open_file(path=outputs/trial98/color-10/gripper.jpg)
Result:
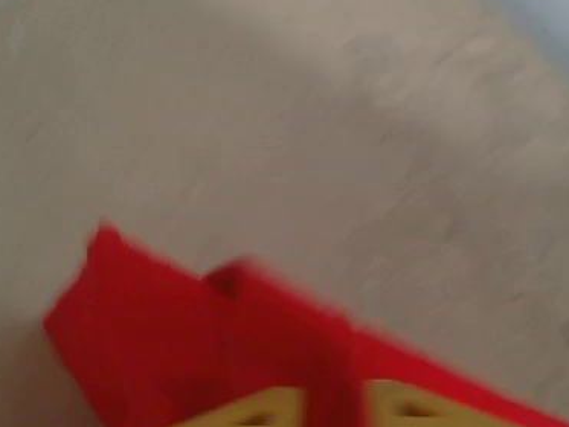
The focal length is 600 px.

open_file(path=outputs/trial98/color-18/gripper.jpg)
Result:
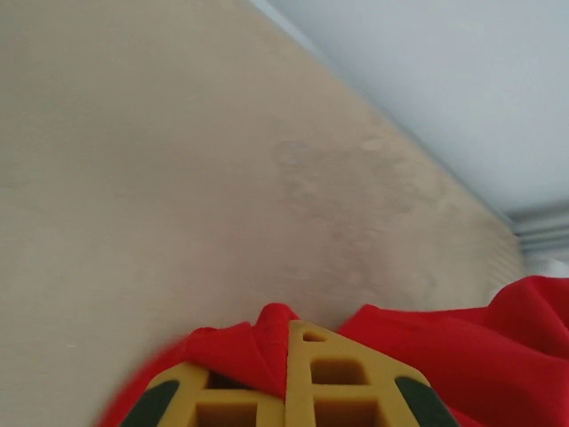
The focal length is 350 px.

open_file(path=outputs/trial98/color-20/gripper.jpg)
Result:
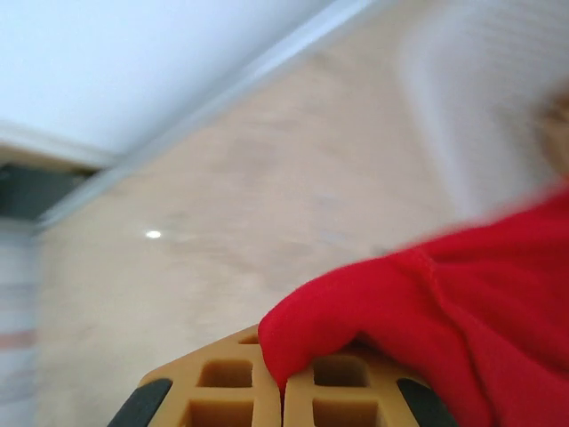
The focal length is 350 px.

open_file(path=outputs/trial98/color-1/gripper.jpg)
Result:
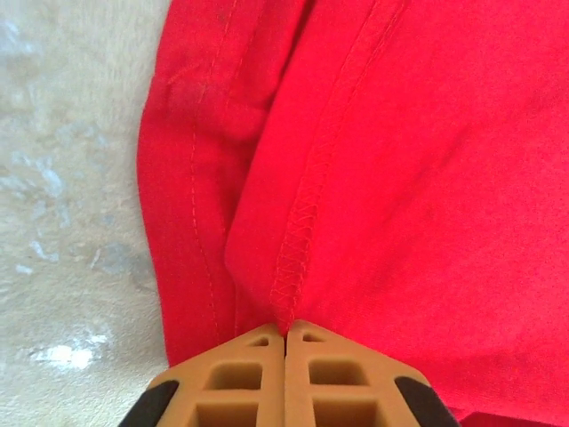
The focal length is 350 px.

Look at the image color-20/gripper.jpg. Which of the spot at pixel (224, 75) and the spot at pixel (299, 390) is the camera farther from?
the spot at pixel (224, 75)
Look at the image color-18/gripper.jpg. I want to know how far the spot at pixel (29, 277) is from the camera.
about 18.5 centimeters
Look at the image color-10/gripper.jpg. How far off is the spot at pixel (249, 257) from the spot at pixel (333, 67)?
about 15.1 centimeters
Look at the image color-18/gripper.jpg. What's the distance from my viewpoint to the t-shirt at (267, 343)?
about 8.0 centimeters
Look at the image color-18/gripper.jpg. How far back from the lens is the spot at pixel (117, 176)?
about 22.8 centimeters
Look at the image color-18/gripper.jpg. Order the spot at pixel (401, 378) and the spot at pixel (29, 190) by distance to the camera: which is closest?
the spot at pixel (401, 378)
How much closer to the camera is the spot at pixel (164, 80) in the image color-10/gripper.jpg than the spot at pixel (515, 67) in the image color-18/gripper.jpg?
15.3 centimeters
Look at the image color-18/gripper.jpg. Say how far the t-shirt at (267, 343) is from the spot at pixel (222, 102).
about 25.9 centimeters
